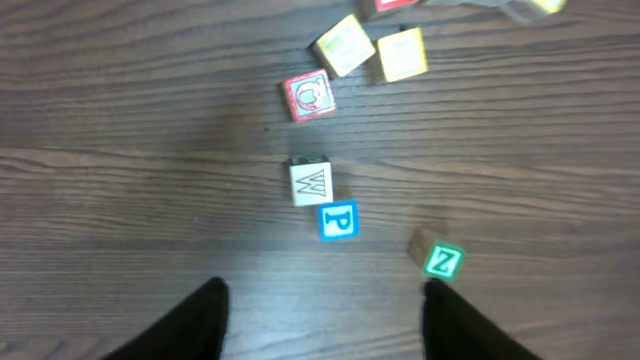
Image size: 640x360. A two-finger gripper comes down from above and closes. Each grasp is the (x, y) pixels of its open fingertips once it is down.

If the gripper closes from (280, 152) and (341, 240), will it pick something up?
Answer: Yes

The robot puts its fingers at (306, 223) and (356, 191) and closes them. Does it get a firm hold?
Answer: Yes

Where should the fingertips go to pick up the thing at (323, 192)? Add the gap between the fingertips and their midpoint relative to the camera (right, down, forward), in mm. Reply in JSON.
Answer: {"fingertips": [[289, 213], [352, 172]], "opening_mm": 60, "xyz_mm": [0, 10, 260]}

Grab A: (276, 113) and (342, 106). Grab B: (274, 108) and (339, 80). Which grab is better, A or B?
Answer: A

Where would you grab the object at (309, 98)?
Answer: [[279, 53], [332, 135]]

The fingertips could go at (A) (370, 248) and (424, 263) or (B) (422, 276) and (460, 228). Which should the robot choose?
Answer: B

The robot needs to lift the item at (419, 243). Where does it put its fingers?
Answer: [[405, 216], [460, 274]]

